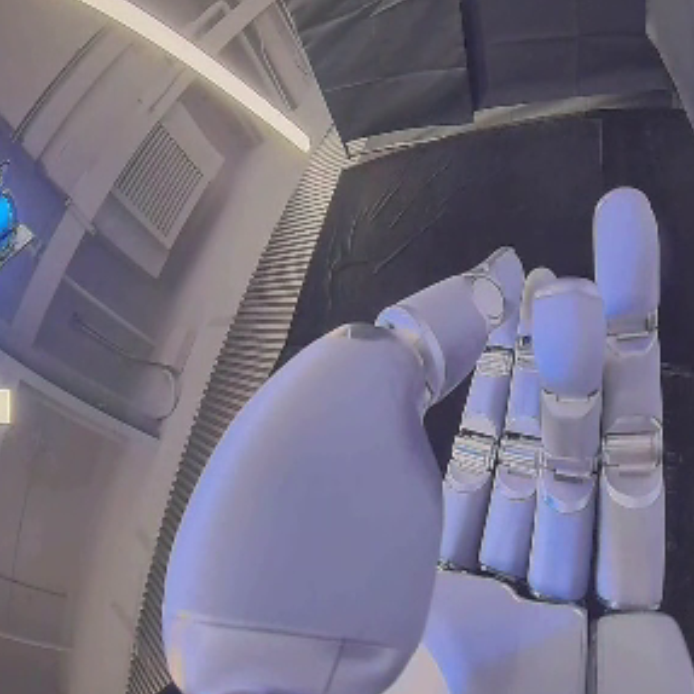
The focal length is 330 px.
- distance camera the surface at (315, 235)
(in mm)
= 1319
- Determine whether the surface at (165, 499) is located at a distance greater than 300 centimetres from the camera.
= No
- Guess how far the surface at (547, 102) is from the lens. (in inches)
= 35.4
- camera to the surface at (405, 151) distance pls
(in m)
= 1.198
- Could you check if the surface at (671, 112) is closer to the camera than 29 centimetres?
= No
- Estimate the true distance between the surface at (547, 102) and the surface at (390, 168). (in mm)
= 609
